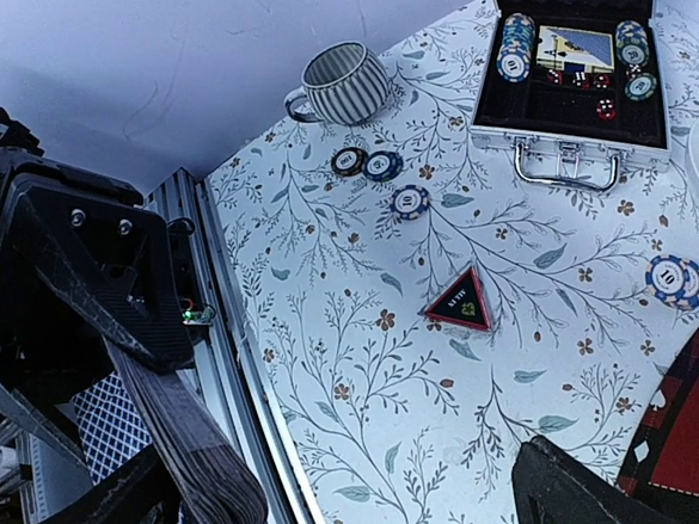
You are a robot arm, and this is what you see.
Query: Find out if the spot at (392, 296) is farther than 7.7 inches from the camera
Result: yes
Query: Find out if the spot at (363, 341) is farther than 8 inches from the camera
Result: yes
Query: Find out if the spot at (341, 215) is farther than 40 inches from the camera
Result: no
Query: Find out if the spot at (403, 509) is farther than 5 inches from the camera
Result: yes
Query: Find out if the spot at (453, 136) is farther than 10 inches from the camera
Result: yes
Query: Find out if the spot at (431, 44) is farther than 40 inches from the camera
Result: no
